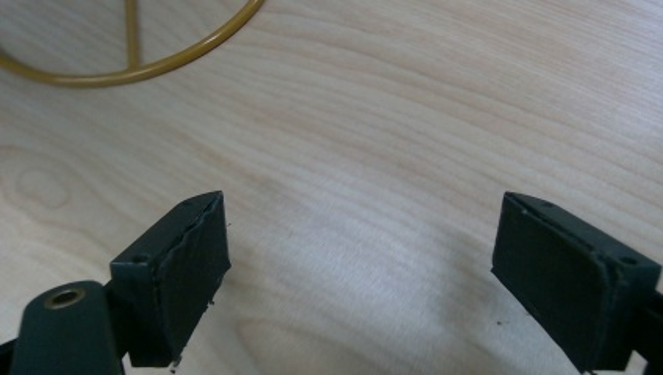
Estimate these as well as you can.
- real distance the surface at 524,267 to the surface at 179,108: 14cm.
- viewer distance to the surface at 341,230: 12cm.
- the surface at 623,35 distance from viewpoint: 15cm.
